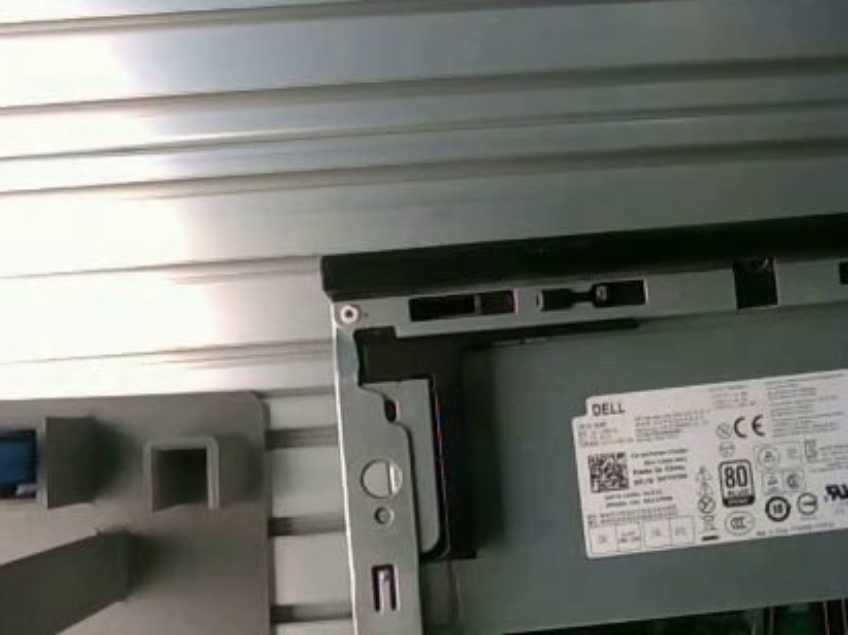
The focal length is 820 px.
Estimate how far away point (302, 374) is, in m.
0.375
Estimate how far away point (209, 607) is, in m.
0.366
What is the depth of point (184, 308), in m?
0.376
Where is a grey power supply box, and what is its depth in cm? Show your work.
Pixel: (696, 464)
Endpoints: (650, 322), (681, 616)
Size in the image = √((681 − 650)² + (616 − 322)²) = 296 px
Real size ≈ 7.9 cm
Depth = focal length × real size ÷ size in the image = 820 × 7.9 ÷ 296 = 21.9 cm
